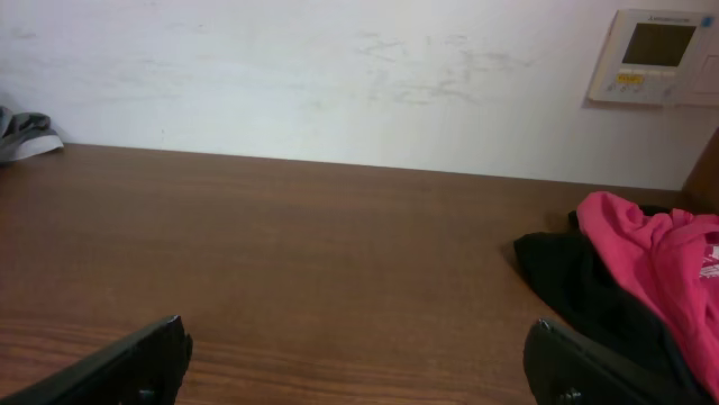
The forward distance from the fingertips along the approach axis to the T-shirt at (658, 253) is 24 centimeters.
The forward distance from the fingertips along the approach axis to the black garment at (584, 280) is 22 centimeters.
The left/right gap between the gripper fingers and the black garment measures 22 centimeters right.
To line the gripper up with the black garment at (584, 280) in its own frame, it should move 22 centimeters right and 14 centimeters down.
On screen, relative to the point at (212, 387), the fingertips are higher.
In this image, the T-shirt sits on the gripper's right.
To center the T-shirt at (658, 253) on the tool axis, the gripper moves 30 centimeters right and 13 centimeters down.
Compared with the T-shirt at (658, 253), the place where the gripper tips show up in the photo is lower.
